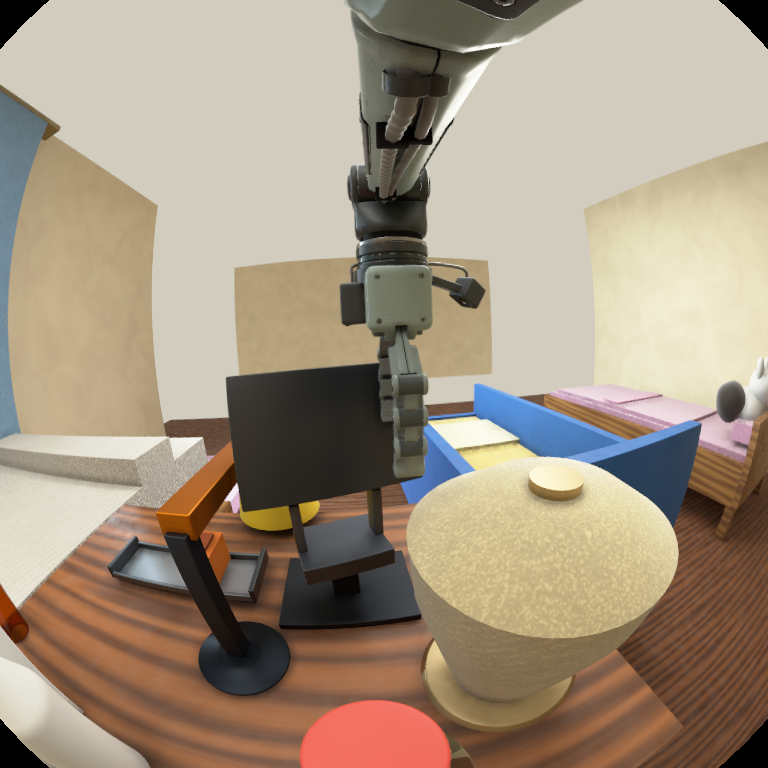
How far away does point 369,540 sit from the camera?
1.132ft

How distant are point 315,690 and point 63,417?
2.743m

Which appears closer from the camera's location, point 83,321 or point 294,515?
point 294,515

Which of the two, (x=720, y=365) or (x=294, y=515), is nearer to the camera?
(x=294, y=515)

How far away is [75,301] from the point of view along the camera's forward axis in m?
1.574

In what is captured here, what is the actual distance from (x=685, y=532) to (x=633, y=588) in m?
2.042

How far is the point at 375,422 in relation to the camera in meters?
0.353

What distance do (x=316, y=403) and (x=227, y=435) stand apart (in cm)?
370.3

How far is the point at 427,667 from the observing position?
22.8cm

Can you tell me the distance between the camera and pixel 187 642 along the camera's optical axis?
22.9cm

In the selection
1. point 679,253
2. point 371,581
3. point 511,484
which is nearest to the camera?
point 511,484

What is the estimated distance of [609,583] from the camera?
10.3cm

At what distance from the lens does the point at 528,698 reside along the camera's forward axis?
0.162m

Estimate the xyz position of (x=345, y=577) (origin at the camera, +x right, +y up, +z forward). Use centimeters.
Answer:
(-4.9, -24.8, 33.9)

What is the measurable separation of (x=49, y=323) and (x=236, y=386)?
8.571ft

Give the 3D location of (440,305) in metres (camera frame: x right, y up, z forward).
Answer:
(1.387, 1.927, 7.289)

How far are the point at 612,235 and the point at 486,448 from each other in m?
3.683

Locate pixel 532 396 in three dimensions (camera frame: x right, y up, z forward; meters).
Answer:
(2.566, -0.216, 4.883)

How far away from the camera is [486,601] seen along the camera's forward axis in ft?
0.397

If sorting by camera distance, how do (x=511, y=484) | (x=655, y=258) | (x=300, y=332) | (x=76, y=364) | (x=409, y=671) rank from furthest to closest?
(x=300, y=332), (x=655, y=258), (x=76, y=364), (x=409, y=671), (x=511, y=484)

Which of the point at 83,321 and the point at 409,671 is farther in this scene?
the point at 83,321

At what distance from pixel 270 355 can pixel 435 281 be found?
7.227 metres

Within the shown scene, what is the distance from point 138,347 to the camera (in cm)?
260.8
